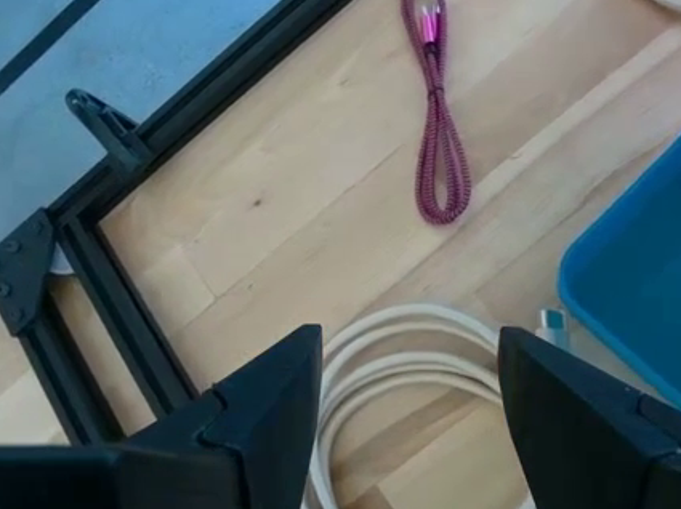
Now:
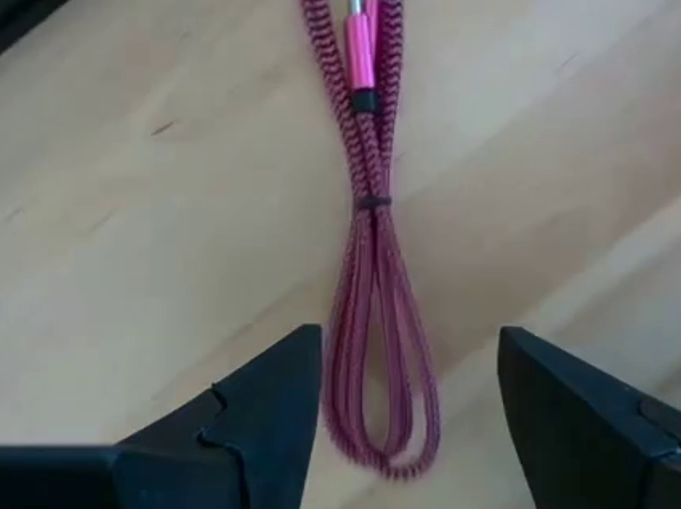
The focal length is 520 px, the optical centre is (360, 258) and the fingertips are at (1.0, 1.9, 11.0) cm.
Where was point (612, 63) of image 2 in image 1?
[554, 26]
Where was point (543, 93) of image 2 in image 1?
[519, 44]
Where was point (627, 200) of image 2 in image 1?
[571, 87]
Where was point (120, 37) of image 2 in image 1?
[328, 49]
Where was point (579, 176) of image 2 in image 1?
[543, 79]
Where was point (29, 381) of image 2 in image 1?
[280, 196]
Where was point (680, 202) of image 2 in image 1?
[601, 85]
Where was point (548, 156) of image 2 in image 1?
[525, 71]
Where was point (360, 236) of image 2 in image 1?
[431, 107]
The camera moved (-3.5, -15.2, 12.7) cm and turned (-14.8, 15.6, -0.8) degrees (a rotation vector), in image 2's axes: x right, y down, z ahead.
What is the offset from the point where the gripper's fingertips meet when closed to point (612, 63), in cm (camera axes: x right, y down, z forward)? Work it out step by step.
Match in image 1: (554, 26)
Lens distortion: small
Without the rotation = (554, 26) rotated by (14.8, -15.6, 0.8) degrees = (426, -135)
Parallax in y = -135 − 63 = -198 px
Pixels from centre = -135 − 258 = -393 px
Depth = (focal length × move down − pixels from centre × move ahead) ÷ parallax = (520 × (-15.2) − (-393) × 12.7) ÷ (-198) = (-7904 − (-4991.1)) ÷ (-198) = -2912.9 ÷ (-198) = 14.7 cm
Right of the camera = (x − centre x) × depth ÷ focal length = (612 − 360) × 14.7 ÷ 520 = 7.1 cm
Down from the camera = (y − centre y) × depth ÷ focal length = (63 − 258) × 14.7 ÷ 520 = -5.5 cm
Offset = (right, down, depth) − fingertips = (7.1, -5.5, 14.7) − (1.0, 1.9, 11.0) = (6.1, -7.4, 3.7) cm
If I closed now, would that point be between the fingertips? no
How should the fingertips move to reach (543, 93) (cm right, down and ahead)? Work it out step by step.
Match in image 1: (519, 44)
Lens distortion: small
Without the rotation = (519, 44) rotated by (14.8, -15.6, 0.8) degrees = (389, -119)
Parallax in y = -119 − 93 = -212 px
Pixels from centre = -119 − 258 = -377 px
Depth = (focal length × move down − pixels from centre × move ahead) ÷ parallax = (520 × (-15.2) − (-377) × 12.7) ÷ (-212) = (-7904 − (-4787.9)) ÷ (-212) = -3116.1 ÷ (-212) = 14.7 cm
Right of the camera = (x − centre x) × depth ÷ focal length = (543 − 360) × 14.7 ÷ 520 = 5.2 cm
Down from the camera = (y − centre y) × depth ÷ focal length = (93 − 258) × 14.7 ÷ 520 = -4.7 cm
Offset = (right, down, depth) − fingertips = (5.2, -4.7, 14.7) − (1.0, 1.9, 11.0) = (4.2, -6.6, 3.7) cm
If I closed now, would that point be between the fingertips? no
